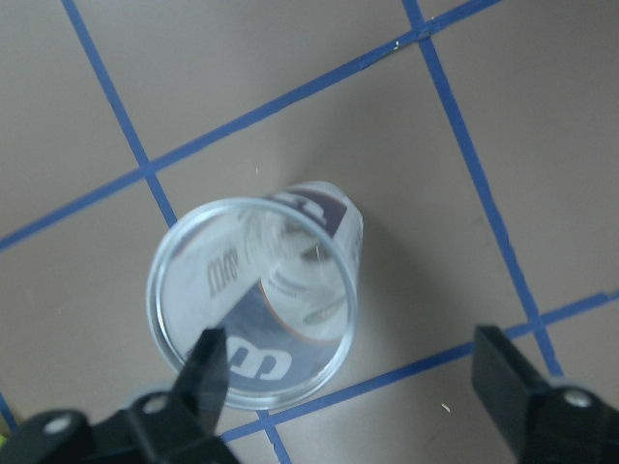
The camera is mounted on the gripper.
**Question:** Is the spot at (264, 384) nearer to the point the photo was taken from than the spot at (496, 221)?
**Answer:** yes

**Question:** Estimate the camera's range to the spot at (601, 200). No need to be exact. Tell me briefly.
**Answer:** Around 13 inches.

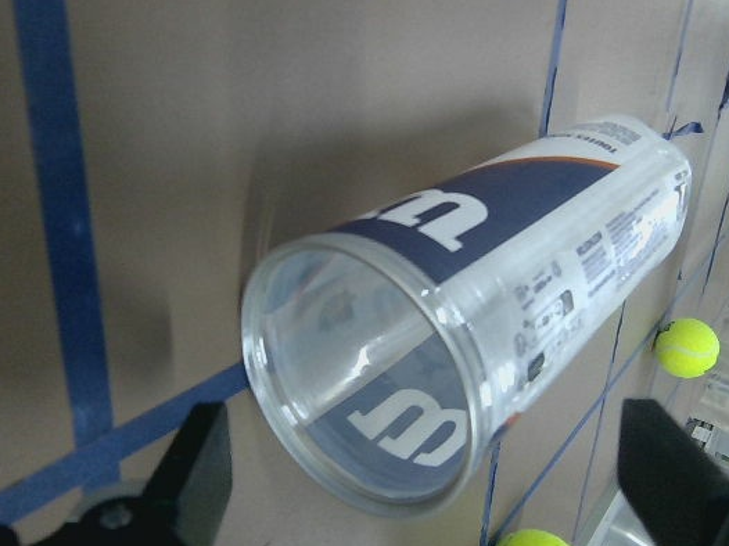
**Question:** Is the spot at (81, 221) nearer to the point the photo was taken from than the spot at (392, 460)?
**Answer:** yes

**Question:** Estimate the camera's range to the spot at (24, 449). No need to be exact. Tell me briefly.
**Answer:** Around 6 inches.

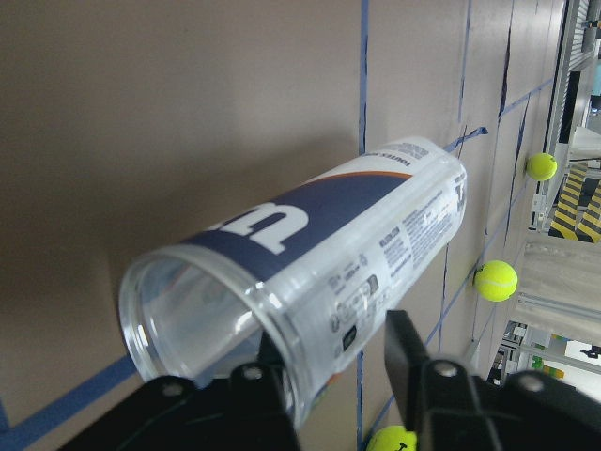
**Question:** Is the spot at (387, 32) nearer to the point the photo was taken from than the spot at (432, 77)?
**Answer:** yes

**Question:** Estimate the camera's range to the spot at (439, 223). No need to be exact. Tell me briefly.
**Answer:** Around 9 inches.

